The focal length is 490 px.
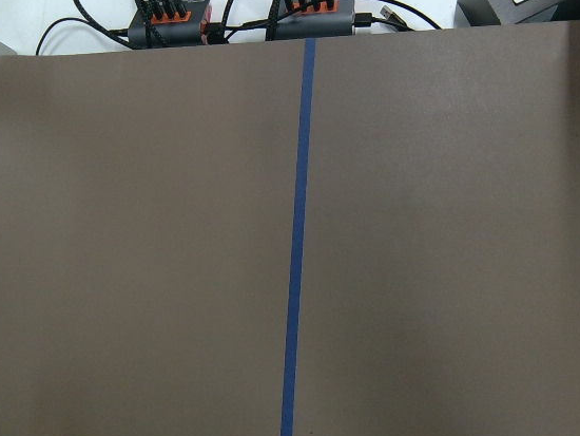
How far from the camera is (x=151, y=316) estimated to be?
44.9cm

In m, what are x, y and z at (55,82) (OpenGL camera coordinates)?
(-0.246, 0.142, -0.508)

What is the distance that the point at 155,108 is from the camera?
0.478m

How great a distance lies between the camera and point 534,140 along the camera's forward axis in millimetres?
397

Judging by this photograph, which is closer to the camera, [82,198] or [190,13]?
[82,198]

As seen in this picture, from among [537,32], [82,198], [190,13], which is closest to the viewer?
[537,32]

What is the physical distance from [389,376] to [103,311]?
26.7cm

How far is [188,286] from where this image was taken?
0.445 m

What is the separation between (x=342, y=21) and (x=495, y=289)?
1.046 ft

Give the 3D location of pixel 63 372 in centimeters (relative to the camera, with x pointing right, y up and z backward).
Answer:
(-21.4, -14.5, -46.0)

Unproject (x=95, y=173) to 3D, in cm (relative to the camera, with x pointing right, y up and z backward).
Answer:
(-19.3, 4.4, -48.3)

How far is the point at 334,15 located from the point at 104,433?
0.475 meters

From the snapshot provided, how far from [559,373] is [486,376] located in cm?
5.3

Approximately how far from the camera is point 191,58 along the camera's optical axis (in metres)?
0.477

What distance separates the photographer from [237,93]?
0.461m

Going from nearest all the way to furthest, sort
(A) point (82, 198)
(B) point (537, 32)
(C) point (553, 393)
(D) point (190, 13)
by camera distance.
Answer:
(C) point (553, 393) → (B) point (537, 32) → (A) point (82, 198) → (D) point (190, 13)

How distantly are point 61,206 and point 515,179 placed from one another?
16.60 inches

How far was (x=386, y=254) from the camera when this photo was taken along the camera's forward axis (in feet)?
1.345

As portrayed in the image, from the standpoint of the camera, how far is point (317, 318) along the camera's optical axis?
0.415m

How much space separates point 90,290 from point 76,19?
38.9 centimetres

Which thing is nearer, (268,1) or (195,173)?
(195,173)

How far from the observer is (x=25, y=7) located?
0.668 metres

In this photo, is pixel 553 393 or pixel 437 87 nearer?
pixel 553 393
